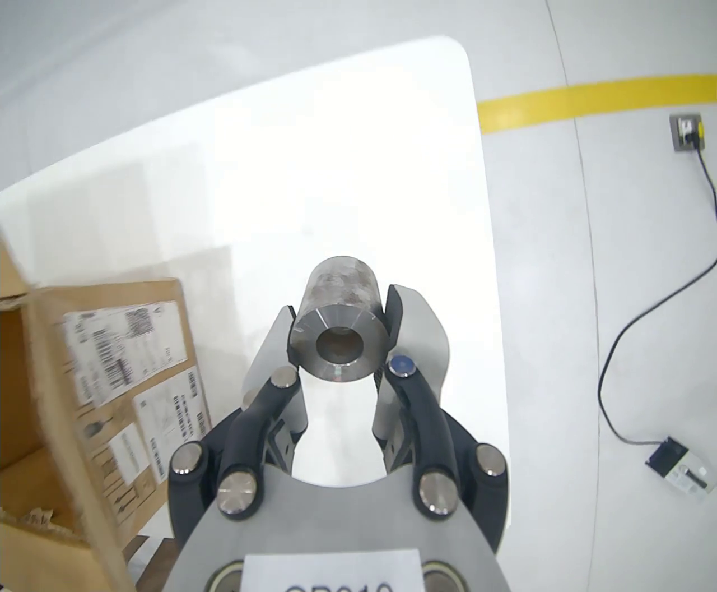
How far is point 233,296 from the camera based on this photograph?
0.330 metres

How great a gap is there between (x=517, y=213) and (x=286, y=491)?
94.6cm

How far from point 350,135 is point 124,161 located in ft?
0.920

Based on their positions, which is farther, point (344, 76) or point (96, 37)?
point (96, 37)

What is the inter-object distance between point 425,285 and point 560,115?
0.903 m

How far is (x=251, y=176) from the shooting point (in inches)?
11.91

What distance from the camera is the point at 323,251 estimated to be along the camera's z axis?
30.8 centimetres

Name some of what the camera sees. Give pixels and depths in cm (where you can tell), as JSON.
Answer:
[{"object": "black cable", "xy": [617, 341]}, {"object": "wall socket", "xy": [685, 129]}, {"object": "short grey metal cylinder", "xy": [343, 291], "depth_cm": 10.9}]

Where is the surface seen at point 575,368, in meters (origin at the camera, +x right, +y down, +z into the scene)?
(0.707, 0.217, 0.809)

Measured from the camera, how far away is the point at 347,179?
0.290 m

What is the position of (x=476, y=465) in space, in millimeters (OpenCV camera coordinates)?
(32, 42, 66)

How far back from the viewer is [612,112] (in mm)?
729

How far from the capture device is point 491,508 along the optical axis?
0.060 m

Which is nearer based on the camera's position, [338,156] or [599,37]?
[338,156]

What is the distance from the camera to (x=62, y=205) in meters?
0.337

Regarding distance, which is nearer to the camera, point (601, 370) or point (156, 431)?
point (156, 431)

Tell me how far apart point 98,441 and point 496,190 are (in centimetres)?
97.7

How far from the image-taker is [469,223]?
0.929ft
